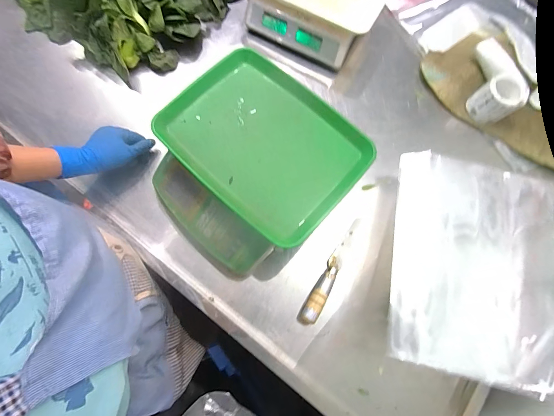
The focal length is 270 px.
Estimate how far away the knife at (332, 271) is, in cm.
46.2
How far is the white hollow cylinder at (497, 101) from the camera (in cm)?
53.8
